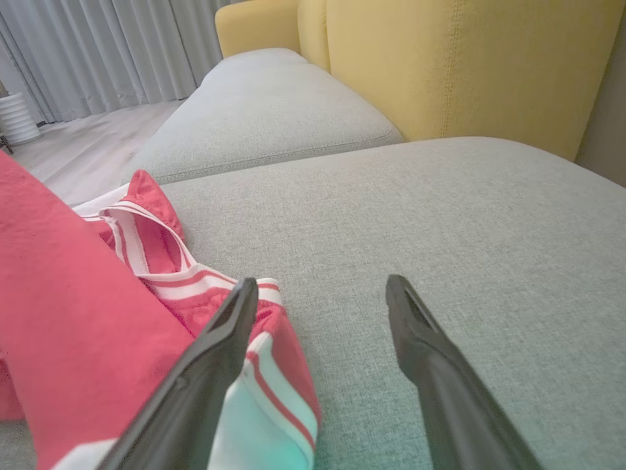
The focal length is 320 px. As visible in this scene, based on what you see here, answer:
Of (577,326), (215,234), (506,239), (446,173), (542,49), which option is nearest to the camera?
(577,326)

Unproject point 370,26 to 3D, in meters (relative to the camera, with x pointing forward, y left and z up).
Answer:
(0.834, -0.143, 0.519)

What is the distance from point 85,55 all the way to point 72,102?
490mm

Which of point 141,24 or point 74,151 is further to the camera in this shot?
point 141,24

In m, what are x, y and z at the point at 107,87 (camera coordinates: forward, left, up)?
(3.314, 2.055, 1.479)

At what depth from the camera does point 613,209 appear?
0.825 ft

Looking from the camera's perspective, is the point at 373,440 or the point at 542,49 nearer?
the point at 373,440

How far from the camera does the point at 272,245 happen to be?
25.4 centimetres

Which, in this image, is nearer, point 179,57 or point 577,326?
point 577,326

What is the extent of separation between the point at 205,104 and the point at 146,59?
300.1 cm

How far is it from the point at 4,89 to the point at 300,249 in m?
3.71

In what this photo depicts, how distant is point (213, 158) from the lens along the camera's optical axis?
1.922 feet

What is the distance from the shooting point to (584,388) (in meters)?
0.14

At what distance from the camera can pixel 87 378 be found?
13.8 cm

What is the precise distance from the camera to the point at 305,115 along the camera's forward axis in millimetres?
673

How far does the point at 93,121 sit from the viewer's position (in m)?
3.03

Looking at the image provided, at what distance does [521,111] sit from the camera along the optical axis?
549 millimetres

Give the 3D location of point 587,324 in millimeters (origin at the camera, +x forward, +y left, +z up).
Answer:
(165, -149, -48)

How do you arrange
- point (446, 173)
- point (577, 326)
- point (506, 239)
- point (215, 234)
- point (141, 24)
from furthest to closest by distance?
1. point (141, 24)
2. point (446, 173)
3. point (215, 234)
4. point (506, 239)
5. point (577, 326)

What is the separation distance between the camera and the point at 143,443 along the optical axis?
0.06 m

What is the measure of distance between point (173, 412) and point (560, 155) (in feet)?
2.47

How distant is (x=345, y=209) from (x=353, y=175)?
8.0 cm

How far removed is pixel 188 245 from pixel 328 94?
27.24 inches
